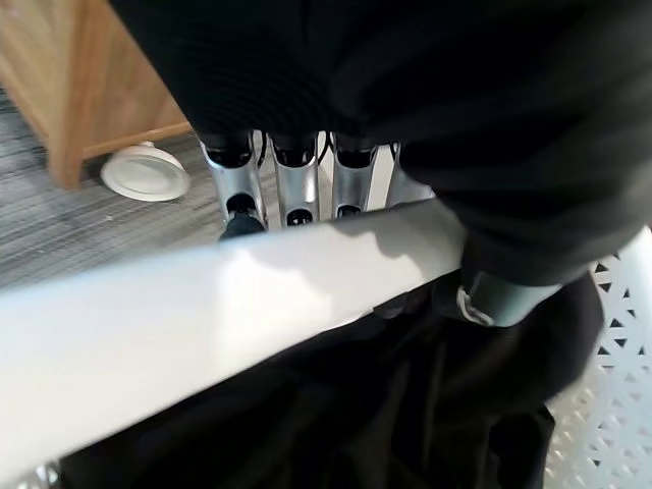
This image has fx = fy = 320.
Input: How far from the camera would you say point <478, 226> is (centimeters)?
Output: That's 7.7 cm.
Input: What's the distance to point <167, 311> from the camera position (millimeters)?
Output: I'd estimate 68 mm.
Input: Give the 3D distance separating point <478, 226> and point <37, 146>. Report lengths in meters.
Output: Just about 0.835 m.
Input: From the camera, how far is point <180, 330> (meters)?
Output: About 0.068 m.
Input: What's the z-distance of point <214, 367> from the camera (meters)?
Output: 0.072 m, roughly.
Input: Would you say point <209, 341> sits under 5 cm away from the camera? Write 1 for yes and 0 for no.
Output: 0
